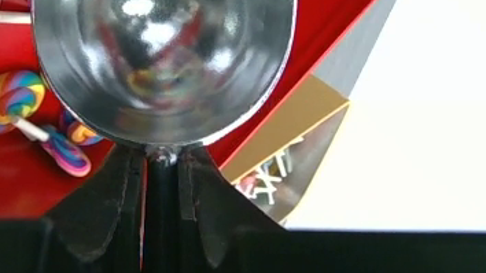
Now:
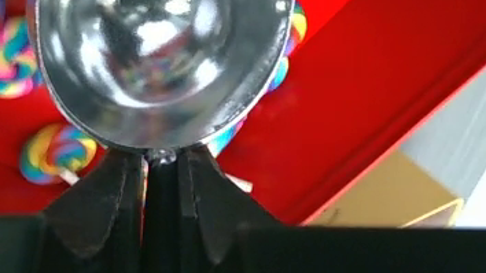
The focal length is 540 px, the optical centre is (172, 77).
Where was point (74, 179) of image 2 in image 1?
[31, 125]
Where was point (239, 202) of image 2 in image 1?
on the gripper
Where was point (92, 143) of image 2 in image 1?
[43, 87]
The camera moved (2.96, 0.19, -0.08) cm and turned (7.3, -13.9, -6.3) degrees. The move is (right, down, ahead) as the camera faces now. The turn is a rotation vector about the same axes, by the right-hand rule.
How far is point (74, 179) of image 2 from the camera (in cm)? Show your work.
Match in image 1: (31, 125)
Lens distortion: small
Corrected for the turn = (31, 125) rotated by (-7.3, 13.9, 6.3) degrees = (156, 184)
Shift in x = 156 − 74 = 82 px
Pixels from centre = 156 − 172 = -16 px
Depth = (focal length × move right − pixels from centre × move ahead) / shift = (540 × 2.96 − (-16) × (-0.08)) / 82 = (1598.4 − 1.28) / 82 = 1597.12 / 82 = 19.5 cm
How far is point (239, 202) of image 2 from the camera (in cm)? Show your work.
Match in image 1: it moves with the camera, so can't triangulate
Estimated depth ≈ 9.1 cm
